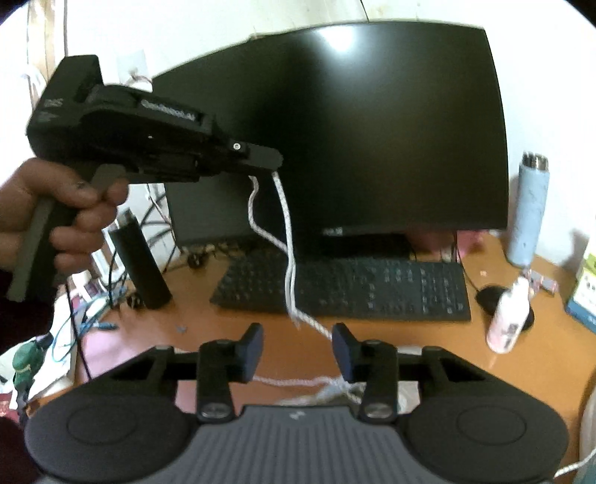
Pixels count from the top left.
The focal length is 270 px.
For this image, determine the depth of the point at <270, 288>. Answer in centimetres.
47.1 cm
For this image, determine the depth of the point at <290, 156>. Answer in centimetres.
37.1 cm
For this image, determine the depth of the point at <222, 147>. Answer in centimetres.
16.5 cm
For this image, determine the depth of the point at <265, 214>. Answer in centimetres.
41.3 cm
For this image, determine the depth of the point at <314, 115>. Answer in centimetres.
34.3 cm
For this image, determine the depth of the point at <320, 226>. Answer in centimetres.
40.3 cm
